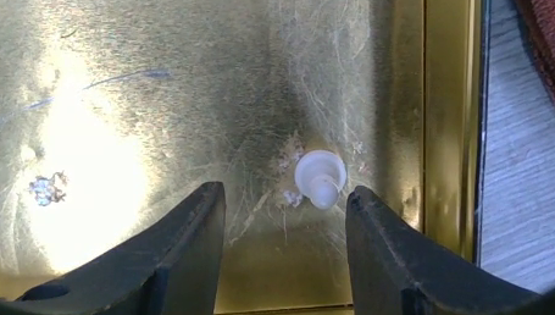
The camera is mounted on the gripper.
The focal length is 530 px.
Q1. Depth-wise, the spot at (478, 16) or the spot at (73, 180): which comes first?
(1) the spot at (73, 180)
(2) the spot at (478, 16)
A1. (2)

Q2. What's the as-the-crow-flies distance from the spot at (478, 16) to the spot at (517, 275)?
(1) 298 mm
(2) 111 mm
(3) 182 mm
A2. (2)

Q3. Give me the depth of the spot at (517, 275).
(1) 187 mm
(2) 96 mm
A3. (1)

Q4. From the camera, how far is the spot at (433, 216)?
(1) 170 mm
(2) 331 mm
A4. (1)

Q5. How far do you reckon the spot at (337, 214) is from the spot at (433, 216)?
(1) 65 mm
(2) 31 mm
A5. (2)

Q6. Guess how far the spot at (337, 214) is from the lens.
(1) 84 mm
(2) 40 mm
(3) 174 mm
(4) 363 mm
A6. (3)

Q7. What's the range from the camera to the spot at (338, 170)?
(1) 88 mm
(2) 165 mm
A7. (2)

